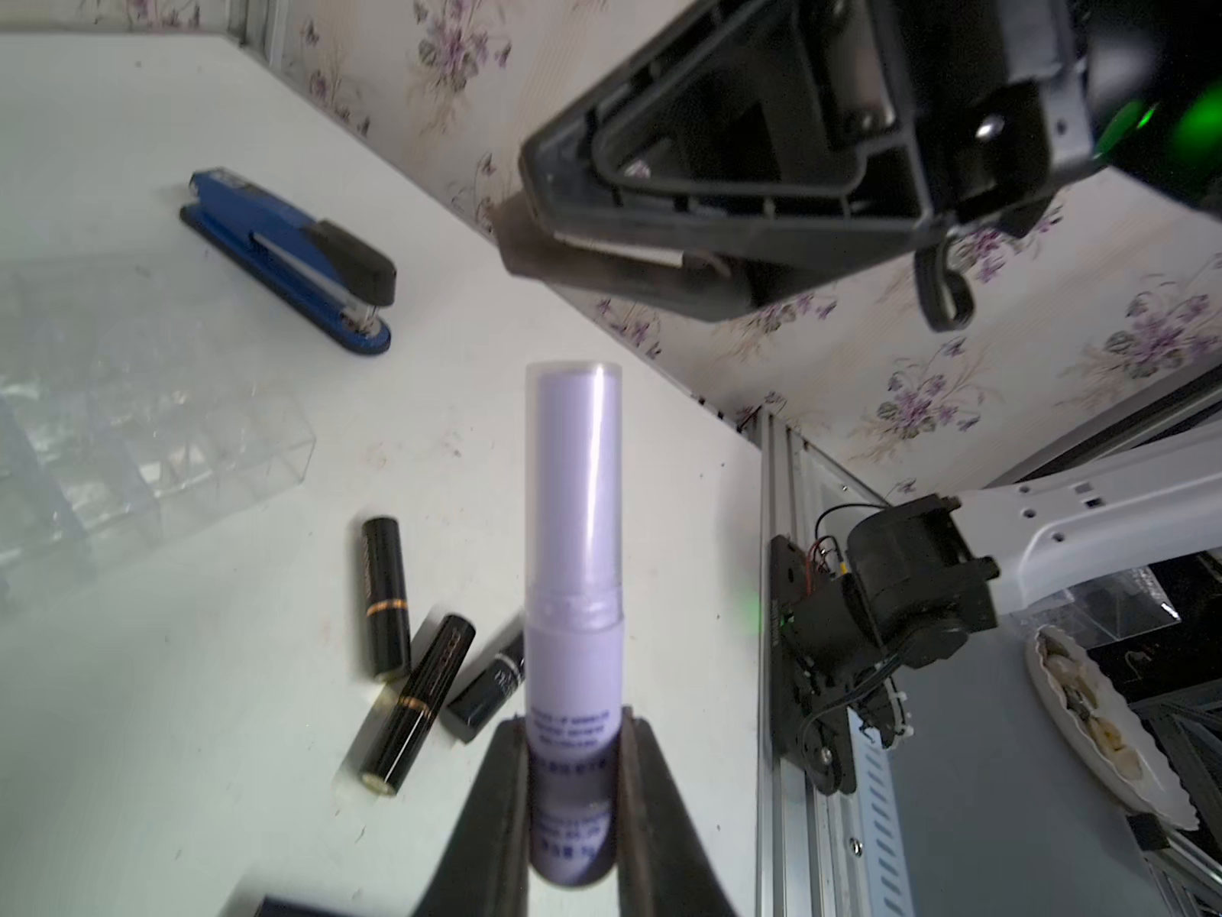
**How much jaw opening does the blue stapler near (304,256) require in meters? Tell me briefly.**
Around 0.059 m across.

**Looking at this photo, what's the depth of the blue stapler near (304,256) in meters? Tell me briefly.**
Its depth is about 0.344 m.

